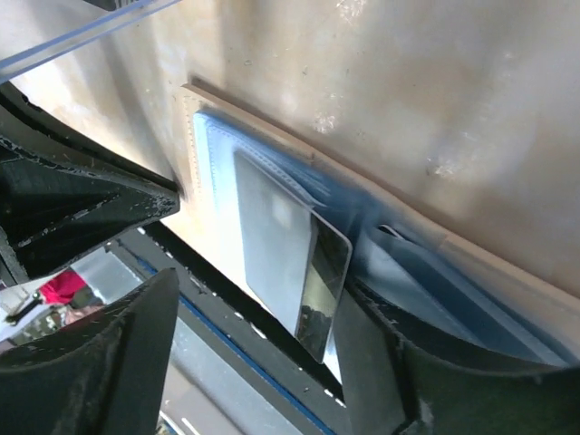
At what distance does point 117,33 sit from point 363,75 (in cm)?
11.4

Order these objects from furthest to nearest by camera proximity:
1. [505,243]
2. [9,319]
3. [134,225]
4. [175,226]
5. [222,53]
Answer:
1. [9,319]
2. [175,226]
3. [134,225]
4. [222,53]
5. [505,243]

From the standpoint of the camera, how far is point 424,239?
11.0 centimetres

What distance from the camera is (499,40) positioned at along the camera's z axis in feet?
0.238

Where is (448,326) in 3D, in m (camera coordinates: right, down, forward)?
(0.045, 0.031, 0.115)

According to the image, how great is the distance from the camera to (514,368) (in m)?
0.065

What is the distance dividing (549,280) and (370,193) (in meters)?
0.048

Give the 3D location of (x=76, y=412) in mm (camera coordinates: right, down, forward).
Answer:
(-36, 33, 63)

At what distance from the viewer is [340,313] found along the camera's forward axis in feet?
0.432

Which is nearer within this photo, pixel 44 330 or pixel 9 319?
pixel 9 319

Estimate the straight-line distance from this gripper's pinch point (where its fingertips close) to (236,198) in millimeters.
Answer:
33

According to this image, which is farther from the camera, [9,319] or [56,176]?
[9,319]

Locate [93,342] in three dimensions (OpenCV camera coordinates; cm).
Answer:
(-3.9, 2.5, 7.5)

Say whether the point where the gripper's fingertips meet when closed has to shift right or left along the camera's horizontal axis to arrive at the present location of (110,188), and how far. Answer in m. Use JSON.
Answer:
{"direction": "left", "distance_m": 0.068}

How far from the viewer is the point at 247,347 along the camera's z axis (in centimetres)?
29.7

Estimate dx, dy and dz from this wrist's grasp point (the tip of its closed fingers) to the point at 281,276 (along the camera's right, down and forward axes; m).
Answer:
(0.010, 0.003, 0.013)

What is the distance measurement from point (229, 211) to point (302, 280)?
0.166 feet

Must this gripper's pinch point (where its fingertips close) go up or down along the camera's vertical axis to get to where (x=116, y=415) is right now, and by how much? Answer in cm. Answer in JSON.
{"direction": "down", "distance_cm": 2.1}

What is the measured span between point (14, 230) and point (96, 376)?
11.5 centimetres

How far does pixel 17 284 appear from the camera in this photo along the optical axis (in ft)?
0.540

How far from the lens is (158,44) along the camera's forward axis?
141mm

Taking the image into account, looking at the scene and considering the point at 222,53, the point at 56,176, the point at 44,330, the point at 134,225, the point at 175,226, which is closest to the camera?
the point at 222,53

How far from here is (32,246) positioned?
0.537ft

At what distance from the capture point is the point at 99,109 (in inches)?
8.51

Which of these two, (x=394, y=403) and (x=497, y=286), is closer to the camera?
(x=394, y=403)

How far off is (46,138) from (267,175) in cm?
9.0

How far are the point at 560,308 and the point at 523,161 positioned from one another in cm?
4.0
